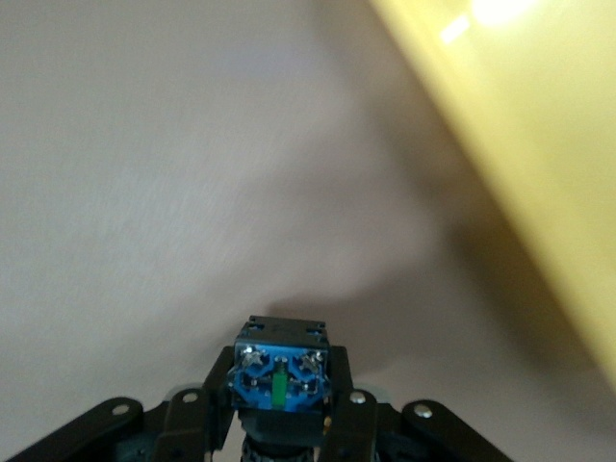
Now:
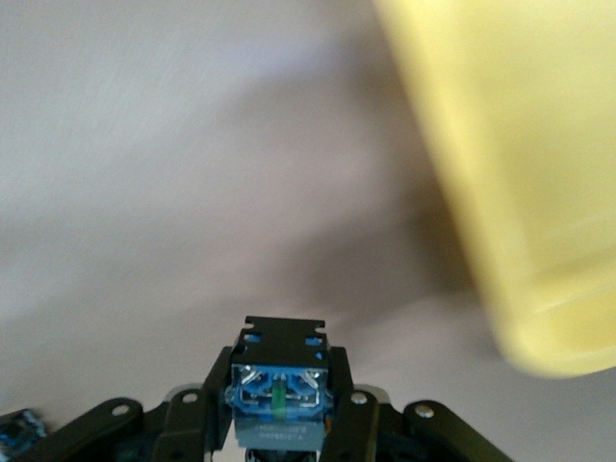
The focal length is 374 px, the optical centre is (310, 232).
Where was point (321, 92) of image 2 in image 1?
[352, 165]
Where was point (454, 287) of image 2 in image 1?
[542, 357]
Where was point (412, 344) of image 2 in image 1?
[507, 438]
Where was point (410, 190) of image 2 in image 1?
[465, 251]
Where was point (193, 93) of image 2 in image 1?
[223, 187]
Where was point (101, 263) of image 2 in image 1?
[135, 382]
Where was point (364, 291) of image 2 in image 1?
[435, 376]
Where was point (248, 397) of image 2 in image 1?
moved
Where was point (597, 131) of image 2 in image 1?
out of view
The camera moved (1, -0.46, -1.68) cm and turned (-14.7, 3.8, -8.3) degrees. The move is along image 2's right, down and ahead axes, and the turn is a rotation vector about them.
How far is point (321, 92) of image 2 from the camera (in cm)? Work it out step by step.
In image 1: (352, 165)
Lens distortion: small
Corrected for the turn = (352, 165) rotated by (14.7, -3.8, 8.3) degrees = (347, 66)
Disparity in x = 347 - 321 = 26 px
Pixels from centre = 347 - 310 = 37 px
Depth = (focal length * move right - pixels from centre * move ahead) / disparity = (374 * 1 - 37 * (-1.68)) / 26 = (374 - (-62.16)) / 26 = 436.16 / 26 = 16.8 cm
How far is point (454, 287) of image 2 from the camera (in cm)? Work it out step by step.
In image 1: (542, 357)
Lens distortion: small
Corrected for the turn = (542, 357) rotated by (14.7, -3.8, 8.3) degrees = (485, 282)
Disparity in x = 485 - 454 = 31 px
Pixels from centre = 485 - 310 = 175 px
Depth = (focal length * move right - pixels from centre * move ahead) / disparity = (374 * 1 - 175 * (-1.68)) / 31 = (374 - (-294)) / 31 = 668 / 31 = 21.5 cm
